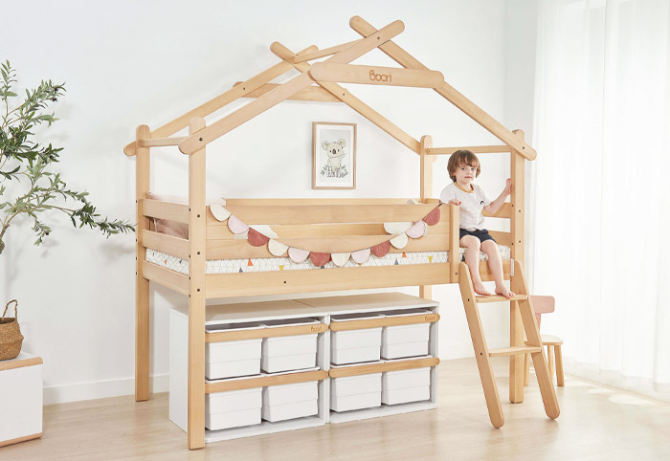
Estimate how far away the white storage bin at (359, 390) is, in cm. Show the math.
Edge pixels: (330, 396), (381, 389)
Real size ≈ 25.3 cm
Size in pixels = √((381 - 330)² + (396 - 389)²) = 51 px
Focal length ≈ 730 px
Depth = focal length × real size / size in pixels = 730 × 25.3 / 51 = 362.1 cm
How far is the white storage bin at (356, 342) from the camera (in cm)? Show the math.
Edge pixels: (356, 313), (356, 363)
Real size ≈ 24.5 cm
Size in pixels = 363 - 313 = 50 px
Depth = focal length × real size / size in pixels = 730 × 24.5 / 50 = 357.7 cm
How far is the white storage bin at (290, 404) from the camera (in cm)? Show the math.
Edge pixels: (262, 405), (317, 399)
Real size ≈ 26.1 cm
Size in pixels = √((317 - 262)² + (405 - 399)²) = 55 px
Depth = focal length × real size / size in pixels = 730 × 26.1 / 55 = 346.4 cm
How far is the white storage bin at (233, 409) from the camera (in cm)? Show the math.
Edge pixels: (205, 413), (262, 406)
Real size ≈ 25.6 cm
Size in pixels = √((262 - 205)² + (413 - 406)²) = 57 px
Depth = focal length × real size / size in pixels = 730 × 25.6 / 57 = 327.9 cm
